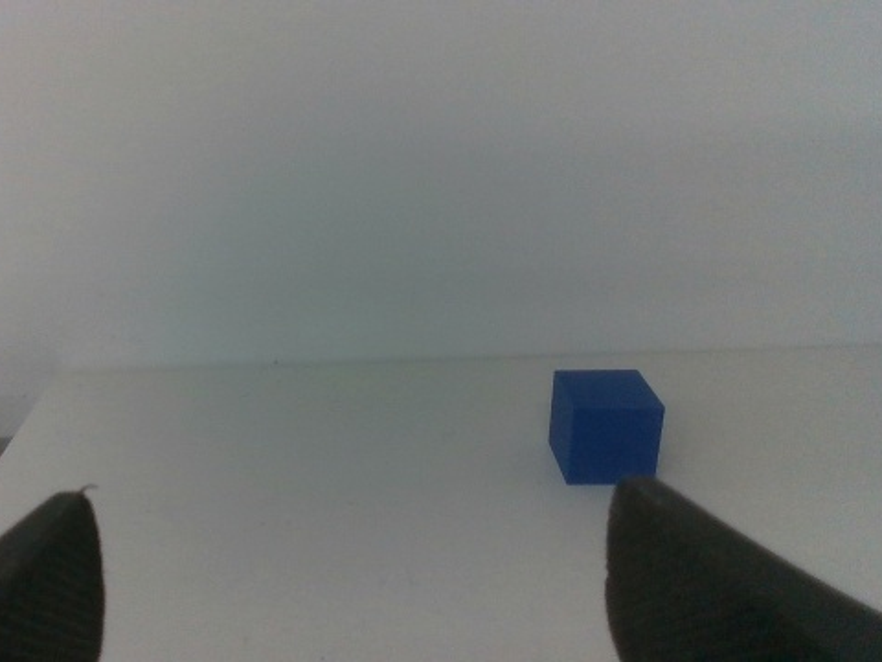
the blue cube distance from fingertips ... 37 centimeters
